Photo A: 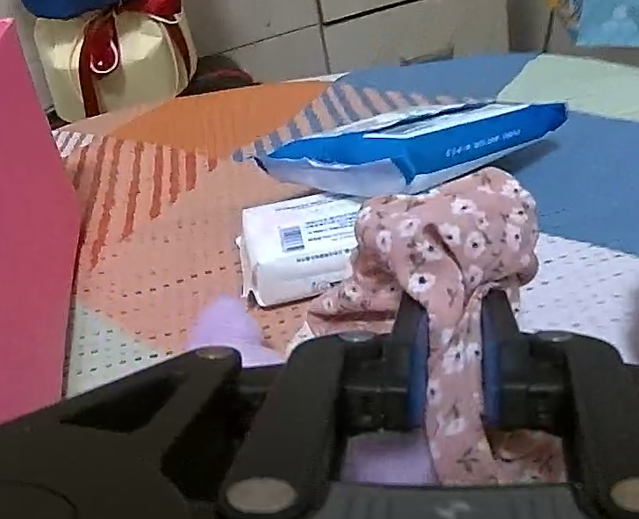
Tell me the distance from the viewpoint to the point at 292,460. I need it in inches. 2.9 inches
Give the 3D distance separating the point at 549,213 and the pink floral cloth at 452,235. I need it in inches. 5.7 inches
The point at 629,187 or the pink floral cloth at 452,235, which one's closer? the pink floral cloth at 452,235
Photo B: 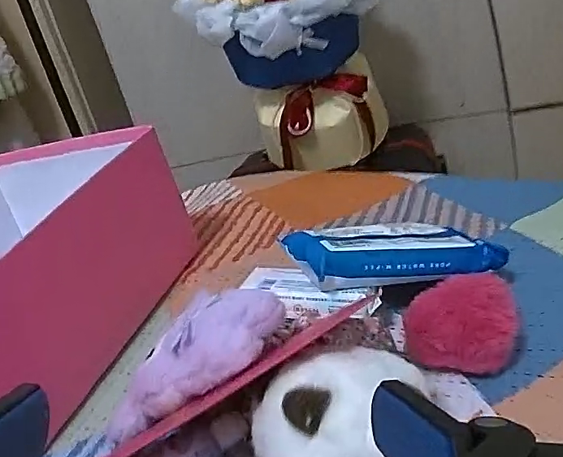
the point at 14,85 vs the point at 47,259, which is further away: the point at 14,85
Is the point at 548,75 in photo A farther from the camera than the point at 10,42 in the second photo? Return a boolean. false
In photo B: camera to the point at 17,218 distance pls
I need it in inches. 21.5 inches
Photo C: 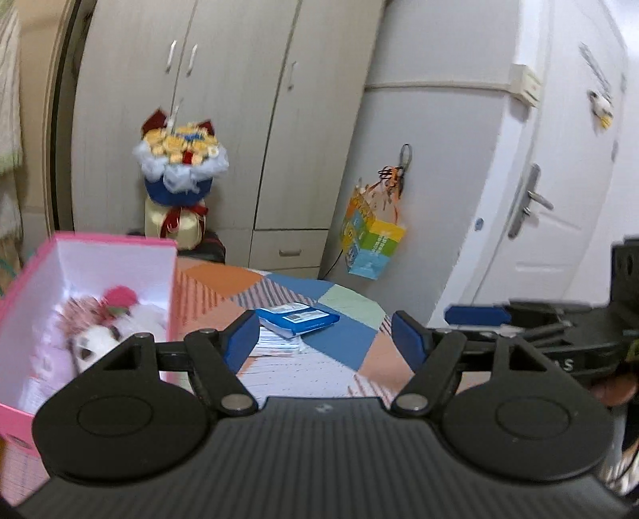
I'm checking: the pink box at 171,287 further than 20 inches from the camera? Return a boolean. false
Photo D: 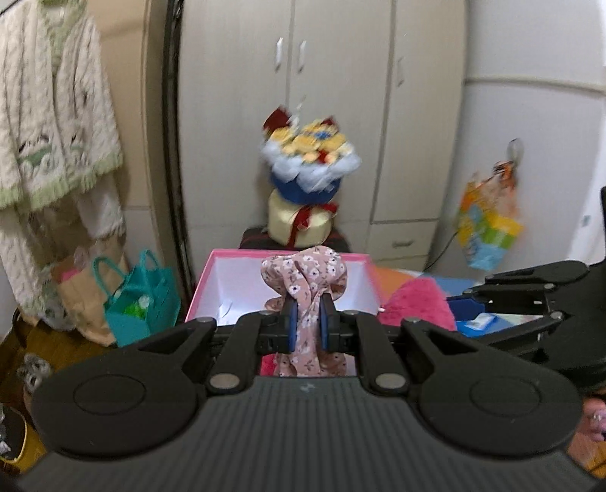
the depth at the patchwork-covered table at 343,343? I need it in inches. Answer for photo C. 17.5 inches
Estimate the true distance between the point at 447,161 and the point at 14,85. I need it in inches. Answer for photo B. 34.1 inches
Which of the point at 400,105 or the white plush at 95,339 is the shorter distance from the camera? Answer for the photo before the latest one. the white plush at 95,339
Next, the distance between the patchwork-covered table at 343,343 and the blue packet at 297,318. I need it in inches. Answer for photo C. 3.8 inches
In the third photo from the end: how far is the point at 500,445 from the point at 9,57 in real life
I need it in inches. 50.0 inches
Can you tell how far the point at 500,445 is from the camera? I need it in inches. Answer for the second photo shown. 3.4 inches
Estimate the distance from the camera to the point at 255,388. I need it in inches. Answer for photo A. 3.9 inches
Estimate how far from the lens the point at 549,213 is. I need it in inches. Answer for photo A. 10.7 inches
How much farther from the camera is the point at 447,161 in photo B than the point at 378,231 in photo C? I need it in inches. 9.3 inches
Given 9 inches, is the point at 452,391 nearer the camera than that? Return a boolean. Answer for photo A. true
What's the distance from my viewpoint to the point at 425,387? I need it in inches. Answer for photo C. 2.5 inches
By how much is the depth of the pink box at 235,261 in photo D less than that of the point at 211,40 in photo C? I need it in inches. 14.9 inches
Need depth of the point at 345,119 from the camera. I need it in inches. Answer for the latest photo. 35.0 inches
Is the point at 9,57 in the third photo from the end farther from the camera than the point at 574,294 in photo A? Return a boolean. true
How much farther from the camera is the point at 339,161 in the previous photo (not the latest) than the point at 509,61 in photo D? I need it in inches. 20.5 inches
